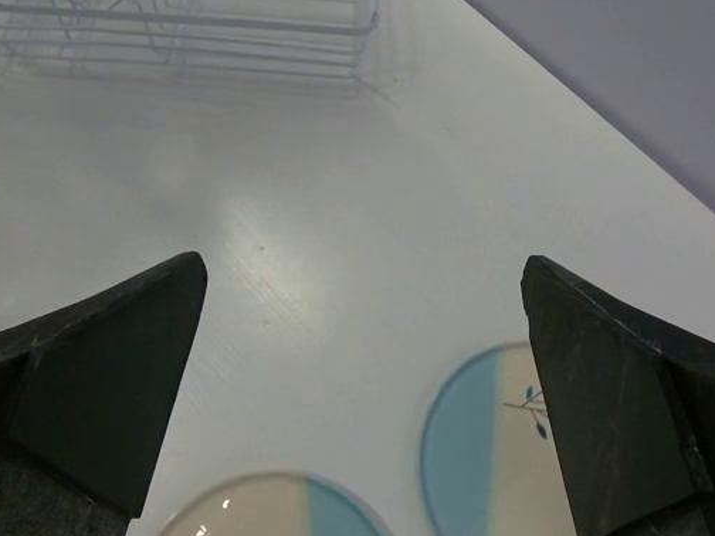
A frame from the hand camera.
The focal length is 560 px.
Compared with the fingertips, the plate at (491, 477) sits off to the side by 96 millimetres to the right.
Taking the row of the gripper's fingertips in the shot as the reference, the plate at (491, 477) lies below it.
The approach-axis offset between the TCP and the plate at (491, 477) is 35 millimetres.
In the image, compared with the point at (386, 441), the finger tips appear higher.
